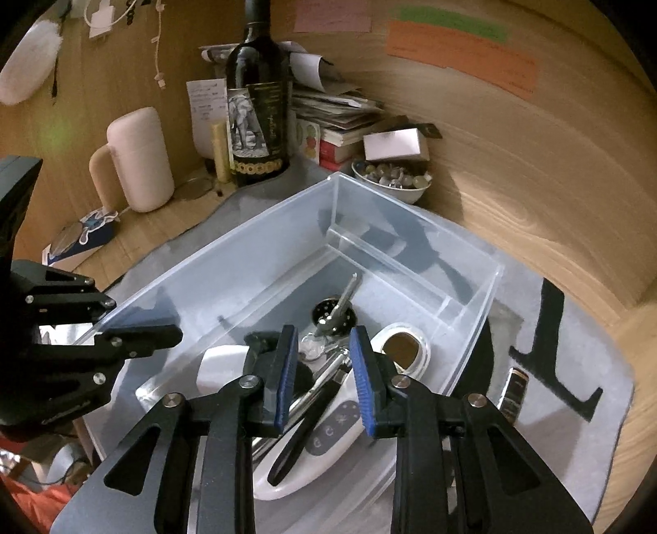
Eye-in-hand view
I need the actual distance from the point at (324, 415) to the point at (337, 182), not the on-screen one.
(A) 34.7 centimeters
(B) 10.0 centimeters
(C) 18.7 centimeters
Answer: (C)
Between the point at (183, 341) and the point at (337, 182), which is at greater depth?
(A) the point at (183, 341)
(B) the point at (337, 182)
Answer: (B)
Is it more than 13 centimeters from the camera to the elephant label at (257, 119)?
(A) No
(B) Yes
Answer: (B)
The point at (324, 415): more than 5 centimeters from the lens or not?
(A) Yes
(B) No
Answer: (A)
How much distance lies between the elephant label at (257, 119) and the point at (183, 341), point to point?
(A) 23.5 centimeters
(B) 64.6 centimeters
(C) 14.1 centimeters
(D) 38.9 centimeters
Answer: (A)
Depth estimate for the point at (485, 143), please.
(A) 25.1 centimeters
(B) 12.0 centimeters
Answer: (A)
Which is the closer of the two, the point at (355, 290) or the point at (325, 441)?
(A) the point at (325, 441)
(B) the point at (355, 290)
Answer: (A)
